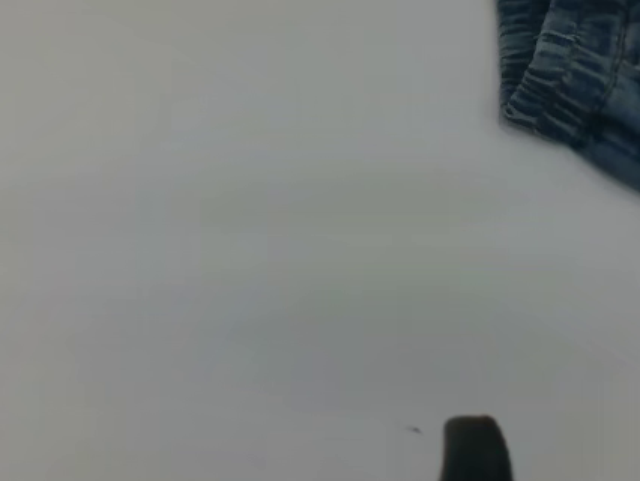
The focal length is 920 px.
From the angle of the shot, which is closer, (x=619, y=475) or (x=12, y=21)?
(x=619, y=475)

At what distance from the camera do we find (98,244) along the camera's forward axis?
1.454 feet

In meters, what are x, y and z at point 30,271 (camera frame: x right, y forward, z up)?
(-0.134, 0.438, -0.015)

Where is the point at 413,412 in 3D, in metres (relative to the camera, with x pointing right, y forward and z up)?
(0.040, 0.387, -0.073)

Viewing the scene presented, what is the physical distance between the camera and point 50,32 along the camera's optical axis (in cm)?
49.7

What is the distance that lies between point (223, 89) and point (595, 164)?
0.190m

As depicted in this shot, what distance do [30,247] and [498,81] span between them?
24.2 centimetres

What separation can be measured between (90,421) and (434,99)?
22.6cm

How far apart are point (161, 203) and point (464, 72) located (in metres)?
0.167

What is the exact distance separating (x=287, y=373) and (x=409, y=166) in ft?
0.401

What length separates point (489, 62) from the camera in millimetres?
472

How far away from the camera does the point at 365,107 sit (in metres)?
0.468

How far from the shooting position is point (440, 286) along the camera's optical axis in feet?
1.375

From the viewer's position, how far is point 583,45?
1.477ft

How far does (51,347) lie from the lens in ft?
1.363

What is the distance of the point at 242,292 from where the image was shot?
1.393 feet

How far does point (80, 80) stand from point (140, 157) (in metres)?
0.057

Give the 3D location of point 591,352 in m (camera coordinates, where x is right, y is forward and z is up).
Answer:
(0.119, 0.396, -0.049)

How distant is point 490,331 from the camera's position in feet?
1.330
